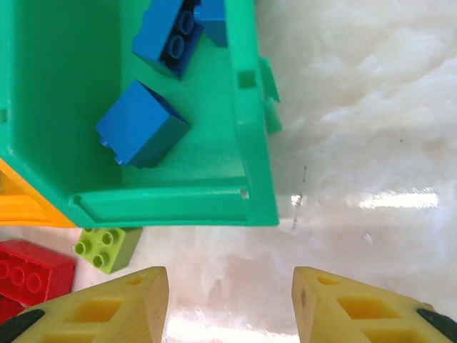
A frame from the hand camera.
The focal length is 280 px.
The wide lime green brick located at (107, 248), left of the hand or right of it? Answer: left
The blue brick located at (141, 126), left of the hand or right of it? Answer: left
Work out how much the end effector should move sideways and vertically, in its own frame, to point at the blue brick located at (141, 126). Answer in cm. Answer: left 4.9 cm and up 2.8 cm
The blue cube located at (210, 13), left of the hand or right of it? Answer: left
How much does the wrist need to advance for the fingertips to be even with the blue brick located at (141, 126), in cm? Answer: 8.4 cm
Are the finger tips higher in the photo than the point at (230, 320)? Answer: yes
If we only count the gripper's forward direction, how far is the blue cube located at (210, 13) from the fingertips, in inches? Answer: 4.1 in
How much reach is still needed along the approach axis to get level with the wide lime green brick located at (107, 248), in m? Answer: 0.073 m
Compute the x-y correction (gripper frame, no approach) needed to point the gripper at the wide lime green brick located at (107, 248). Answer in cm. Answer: left 7.9 cm and down 4.9 cm
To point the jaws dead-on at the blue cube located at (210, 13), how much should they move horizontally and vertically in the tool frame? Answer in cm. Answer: left 1.0 cm and up 8.5 cm
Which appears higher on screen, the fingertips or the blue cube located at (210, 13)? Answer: the blue cube located at (210, 13)
